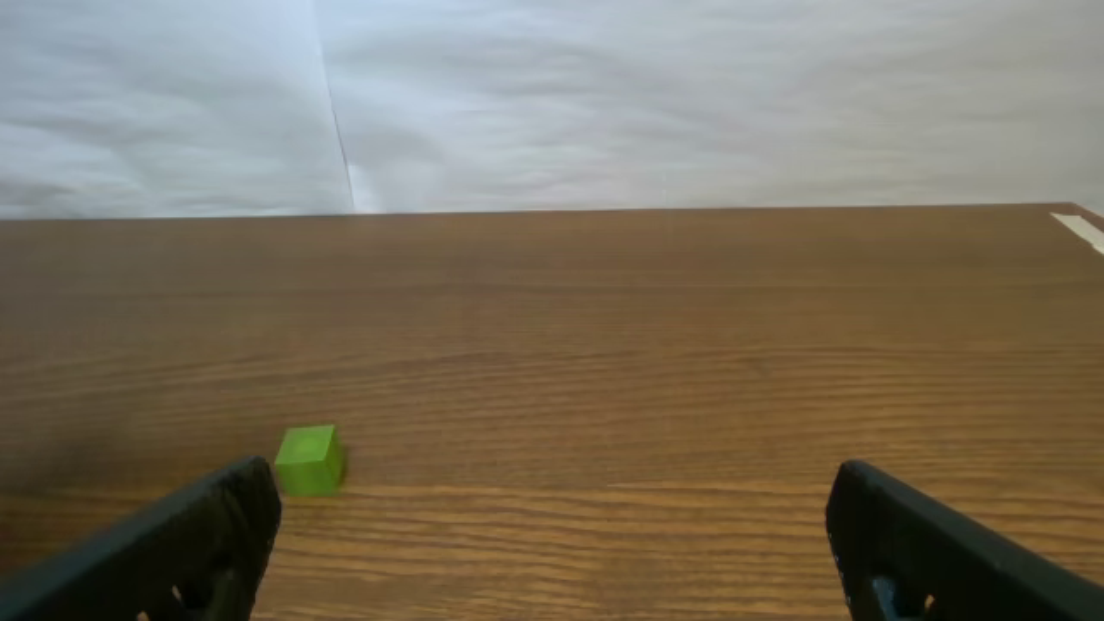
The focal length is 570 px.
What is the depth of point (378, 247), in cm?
57.1
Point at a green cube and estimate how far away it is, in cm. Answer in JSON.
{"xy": [311, 461], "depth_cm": 29.5}
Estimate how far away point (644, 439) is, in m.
0.340
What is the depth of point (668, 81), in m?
0.560
